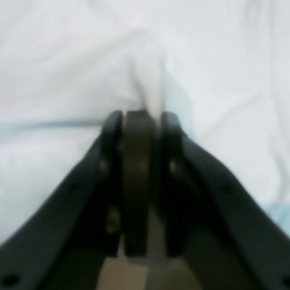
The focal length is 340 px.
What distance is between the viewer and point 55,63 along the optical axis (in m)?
0.151

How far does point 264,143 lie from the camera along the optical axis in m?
0.141

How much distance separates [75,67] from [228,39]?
0.067 metres

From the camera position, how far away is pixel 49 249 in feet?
0.211

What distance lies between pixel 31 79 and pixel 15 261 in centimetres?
10.9

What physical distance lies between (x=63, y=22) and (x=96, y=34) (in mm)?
17

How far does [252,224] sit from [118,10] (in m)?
0.118

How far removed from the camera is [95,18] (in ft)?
0.494

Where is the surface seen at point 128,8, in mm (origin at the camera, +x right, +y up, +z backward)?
(-7, 60, -153)

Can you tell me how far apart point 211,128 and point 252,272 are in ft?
0.305

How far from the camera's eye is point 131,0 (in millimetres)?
154

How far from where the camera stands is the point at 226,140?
145 mm

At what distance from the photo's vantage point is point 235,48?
5.72 inches

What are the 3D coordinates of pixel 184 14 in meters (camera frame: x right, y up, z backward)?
(0.017, 0.057, -0.150)

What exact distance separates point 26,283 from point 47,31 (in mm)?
123

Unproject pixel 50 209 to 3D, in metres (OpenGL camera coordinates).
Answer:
(-0.022, -0.015, -0.076)

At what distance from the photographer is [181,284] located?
155mm

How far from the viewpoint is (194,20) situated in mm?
149
